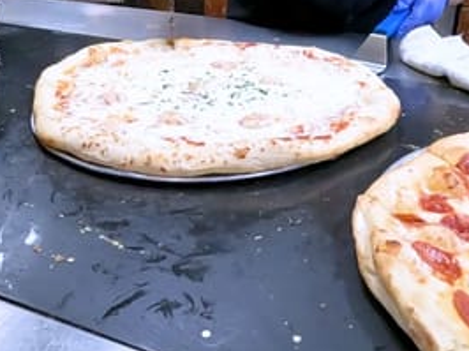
Q: I want to know how far the cheese pizza @ (208, 106) is from the camera.
A: ~32.7 inches
Q: Which one is more distant from the lens: the surface at (416, 60) or the surface at (145, 343)?
A: the surface at (416, 60)
Q: I want to know how far the surface at (286, 171) is from the camera.
A: ~28.0 inches
Q: Can you tell if the surface at (256, 184) is more than 50 inches away from the camera?
A: no
Q: How far is the surface at (256, 184) away from the cheese pizza @ (208, 106)?
A: ~6.6 inches
Q: Based on this photo, what's the distance between the surface at (416, 60) and the surface at (286, 171)?
A: ~13.3 inches
